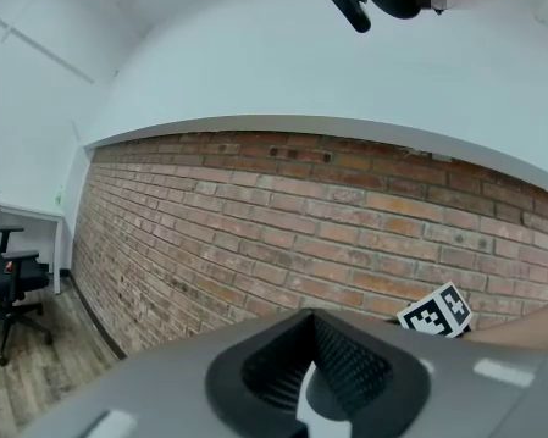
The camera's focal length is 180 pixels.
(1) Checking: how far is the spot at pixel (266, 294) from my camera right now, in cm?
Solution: Its depth is about 56.7 cm.
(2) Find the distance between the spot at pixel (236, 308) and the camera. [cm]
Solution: 60.3 cm, roughly.
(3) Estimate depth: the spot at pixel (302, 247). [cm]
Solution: Approximately 54.5 cm.
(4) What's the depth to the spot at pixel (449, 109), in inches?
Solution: Approximately 11.6 in.
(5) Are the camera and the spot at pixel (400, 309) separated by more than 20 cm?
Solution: yes
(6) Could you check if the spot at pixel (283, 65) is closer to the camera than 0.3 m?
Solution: no
